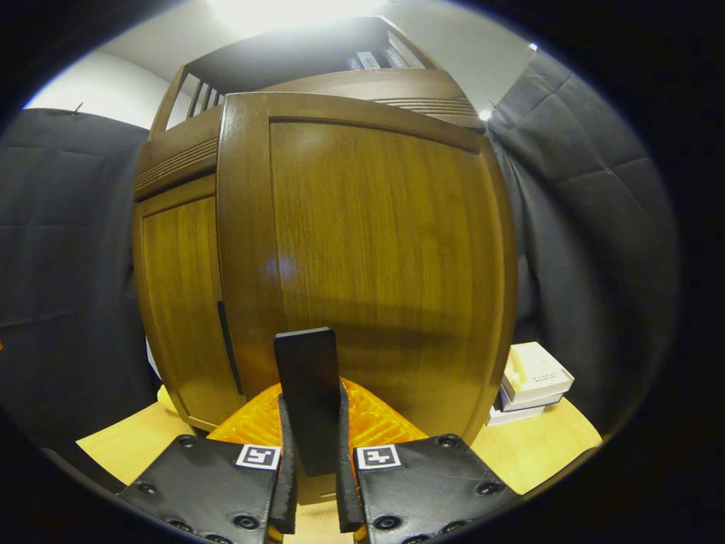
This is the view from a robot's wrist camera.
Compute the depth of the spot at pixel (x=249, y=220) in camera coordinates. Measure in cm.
That's 12.9 cm.
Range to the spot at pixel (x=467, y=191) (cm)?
17.3 cm, roughly.
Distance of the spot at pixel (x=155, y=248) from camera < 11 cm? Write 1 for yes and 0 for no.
0
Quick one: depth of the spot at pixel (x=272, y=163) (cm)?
13.4 cm, roughly.
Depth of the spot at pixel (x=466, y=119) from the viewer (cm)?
That's 22.2 cm.
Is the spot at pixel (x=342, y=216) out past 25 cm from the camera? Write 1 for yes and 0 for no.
0
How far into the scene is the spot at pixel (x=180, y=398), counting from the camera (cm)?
28.9 cm, roughly.
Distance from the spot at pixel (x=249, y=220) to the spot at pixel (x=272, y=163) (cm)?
Just about 4.6 cm.
